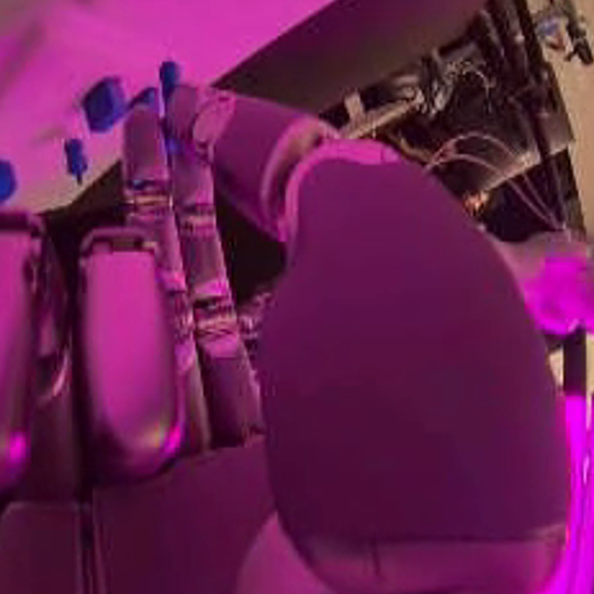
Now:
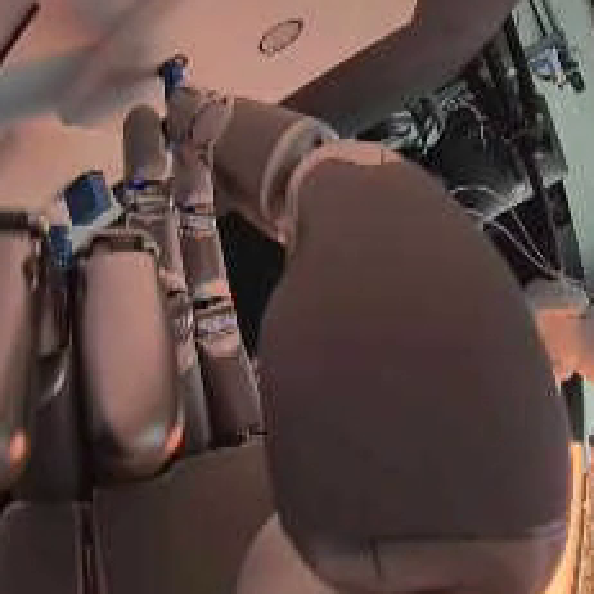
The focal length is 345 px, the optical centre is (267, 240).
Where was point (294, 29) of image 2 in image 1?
out of view
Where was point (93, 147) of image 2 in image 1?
[114, 49]
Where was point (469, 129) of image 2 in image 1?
[476, 95]
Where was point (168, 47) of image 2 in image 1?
out of view
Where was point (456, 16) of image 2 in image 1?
out of view
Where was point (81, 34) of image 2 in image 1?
out of view
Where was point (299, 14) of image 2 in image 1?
out of view
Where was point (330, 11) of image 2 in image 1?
out of view
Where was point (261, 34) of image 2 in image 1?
out of view
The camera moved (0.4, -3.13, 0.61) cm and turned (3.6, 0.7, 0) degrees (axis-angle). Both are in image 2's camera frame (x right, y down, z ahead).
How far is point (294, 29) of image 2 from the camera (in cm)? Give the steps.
Match in image 1: out of view, so can't triangulate
Estimated depth ≈ 15.0 cm
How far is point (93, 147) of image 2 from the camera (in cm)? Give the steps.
Match in image 1: (114, 49)
Lens distortion: too large to triangulate
Estimated depth ≈ 15.2 cm
